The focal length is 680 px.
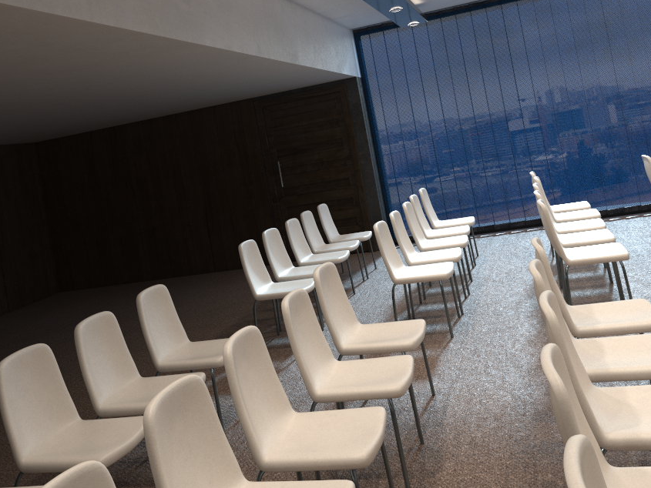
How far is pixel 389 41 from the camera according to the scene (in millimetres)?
9194

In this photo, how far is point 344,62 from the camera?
8.68 metres

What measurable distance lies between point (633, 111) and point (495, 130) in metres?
1.73

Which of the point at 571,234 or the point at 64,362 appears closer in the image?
the point at 571,234

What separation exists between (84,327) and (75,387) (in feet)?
7.66

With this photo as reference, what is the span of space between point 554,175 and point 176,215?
5.51 metres

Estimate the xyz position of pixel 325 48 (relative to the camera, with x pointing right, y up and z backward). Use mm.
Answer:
(2, 2324, -7843)

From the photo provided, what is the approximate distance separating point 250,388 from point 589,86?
7.31 metres

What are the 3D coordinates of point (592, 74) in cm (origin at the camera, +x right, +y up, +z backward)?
(348, 219, -860)

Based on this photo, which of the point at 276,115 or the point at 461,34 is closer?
the point at 461,34

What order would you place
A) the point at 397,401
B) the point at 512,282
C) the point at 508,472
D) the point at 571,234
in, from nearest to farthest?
the point at 508,472
the point at 397,401
the point at 571,234
the point at 512,282

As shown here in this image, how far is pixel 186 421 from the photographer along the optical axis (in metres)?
2.44

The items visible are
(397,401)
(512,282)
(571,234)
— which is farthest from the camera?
(512,282)

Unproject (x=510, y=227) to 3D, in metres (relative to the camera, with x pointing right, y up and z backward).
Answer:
(2.49, 0.23, -9.24)

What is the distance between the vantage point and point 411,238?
9652 millimetres

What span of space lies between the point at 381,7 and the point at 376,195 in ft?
10.5

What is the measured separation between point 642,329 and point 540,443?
738 millimetres

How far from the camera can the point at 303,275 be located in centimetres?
625

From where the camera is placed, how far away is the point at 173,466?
232cm

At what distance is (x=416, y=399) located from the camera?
4289 millimetres

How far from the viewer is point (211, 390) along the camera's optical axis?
201 inches

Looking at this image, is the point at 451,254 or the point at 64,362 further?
the point at 64,362

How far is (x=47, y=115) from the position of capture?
7293 mm
